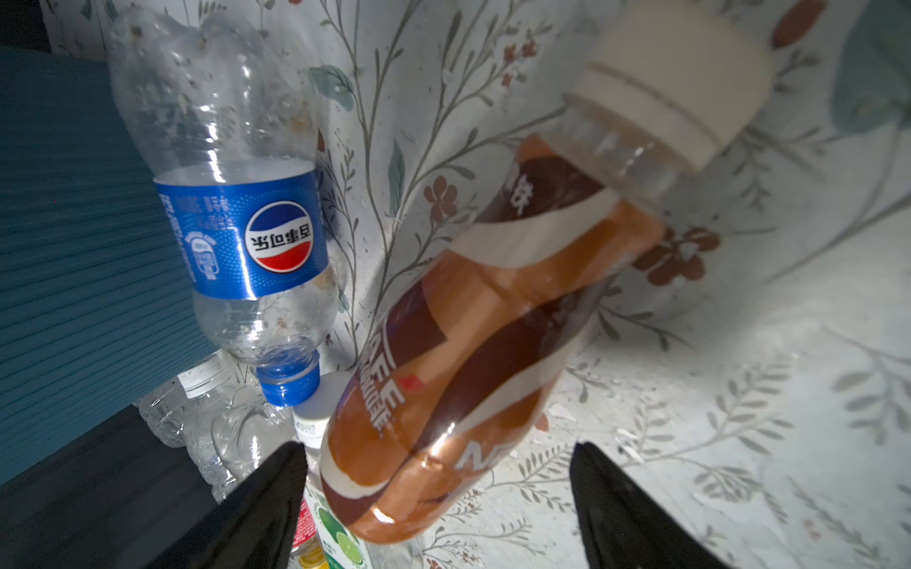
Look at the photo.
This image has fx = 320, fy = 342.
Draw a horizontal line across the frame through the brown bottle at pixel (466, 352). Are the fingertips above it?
no
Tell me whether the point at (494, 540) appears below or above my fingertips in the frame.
below
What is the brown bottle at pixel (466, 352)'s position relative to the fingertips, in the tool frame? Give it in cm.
right: 0.8, up: 3.8, back: 0.1
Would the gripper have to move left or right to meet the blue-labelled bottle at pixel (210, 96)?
left
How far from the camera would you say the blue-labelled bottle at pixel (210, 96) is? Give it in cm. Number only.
10.7
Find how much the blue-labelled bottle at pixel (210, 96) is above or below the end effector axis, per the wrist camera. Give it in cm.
up: 9.1
